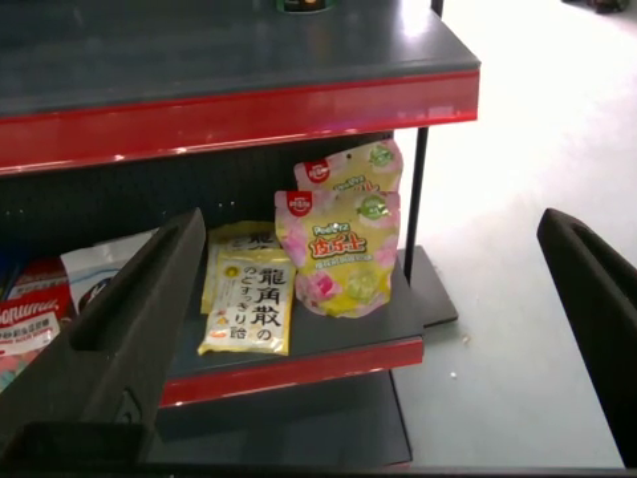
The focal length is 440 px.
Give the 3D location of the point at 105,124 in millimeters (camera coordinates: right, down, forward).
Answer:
(-156, -84, 326)

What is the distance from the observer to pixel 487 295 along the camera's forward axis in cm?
131.6

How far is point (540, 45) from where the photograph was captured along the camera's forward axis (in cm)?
231.1

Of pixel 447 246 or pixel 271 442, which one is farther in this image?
pixel 447 246

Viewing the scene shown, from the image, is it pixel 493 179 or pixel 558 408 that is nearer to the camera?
pixel 558 408

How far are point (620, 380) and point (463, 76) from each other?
0.31m

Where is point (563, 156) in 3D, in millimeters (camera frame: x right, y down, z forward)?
(1002, -338, 1734)

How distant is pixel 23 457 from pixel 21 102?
0.35m

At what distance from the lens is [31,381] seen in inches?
2.89

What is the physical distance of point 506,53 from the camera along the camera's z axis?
226.7cm

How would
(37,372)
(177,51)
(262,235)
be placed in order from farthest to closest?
(262,235)
(177,51)
(37,372)

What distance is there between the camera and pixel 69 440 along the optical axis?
0.07 meters

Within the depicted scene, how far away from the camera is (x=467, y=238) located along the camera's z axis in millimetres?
1476

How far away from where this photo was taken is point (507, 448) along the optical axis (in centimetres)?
103.0

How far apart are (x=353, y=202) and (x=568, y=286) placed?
0.49 meters

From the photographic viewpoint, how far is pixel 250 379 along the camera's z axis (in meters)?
0.64

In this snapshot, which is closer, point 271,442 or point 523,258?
point 271,442

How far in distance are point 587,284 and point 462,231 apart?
4.806ft

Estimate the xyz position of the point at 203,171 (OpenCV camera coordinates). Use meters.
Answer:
(-0.192, -0.112, 0.743)

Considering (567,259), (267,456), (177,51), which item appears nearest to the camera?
(567,259)

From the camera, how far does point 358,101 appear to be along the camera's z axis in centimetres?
34.0

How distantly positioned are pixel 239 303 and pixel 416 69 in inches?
18.00

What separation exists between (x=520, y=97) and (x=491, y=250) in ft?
3.24
